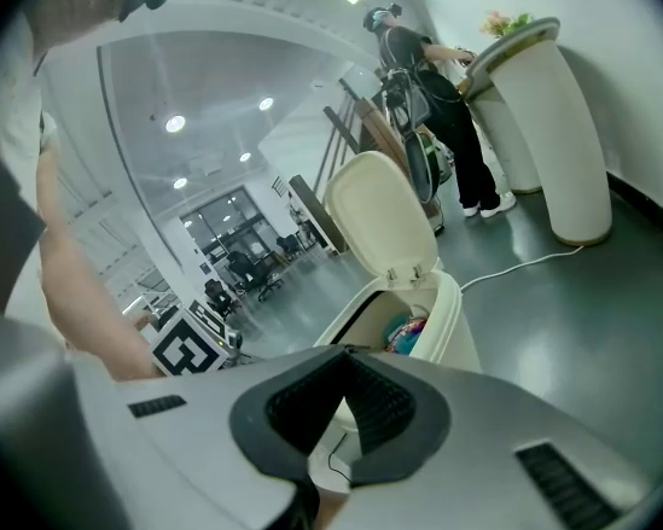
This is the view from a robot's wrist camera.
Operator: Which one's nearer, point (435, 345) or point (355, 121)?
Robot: Point (435, 345)
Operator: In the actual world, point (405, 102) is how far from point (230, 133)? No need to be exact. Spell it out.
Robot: Six hundred thirty-seven centimetres
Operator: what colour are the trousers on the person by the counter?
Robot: Black
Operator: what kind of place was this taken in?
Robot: It's an indoor office or lab-type space with a smooth grey-green floor.
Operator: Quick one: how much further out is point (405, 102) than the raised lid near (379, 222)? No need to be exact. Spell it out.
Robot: Forty-six centimetres
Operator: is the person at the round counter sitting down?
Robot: No, they're standing.
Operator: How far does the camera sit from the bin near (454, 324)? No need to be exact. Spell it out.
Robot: Twenty-two centimetres
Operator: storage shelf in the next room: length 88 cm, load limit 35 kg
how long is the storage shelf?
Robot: 88 cm
